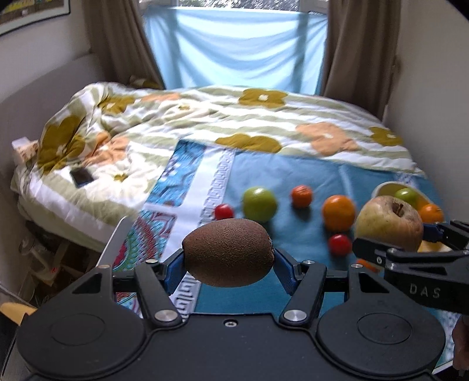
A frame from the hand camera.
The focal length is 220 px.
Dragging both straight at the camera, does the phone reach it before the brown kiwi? no
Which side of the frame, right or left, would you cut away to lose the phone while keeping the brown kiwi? left
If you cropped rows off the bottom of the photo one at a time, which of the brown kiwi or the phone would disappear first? the brown kiwi
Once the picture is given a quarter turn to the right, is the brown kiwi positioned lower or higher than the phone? lower
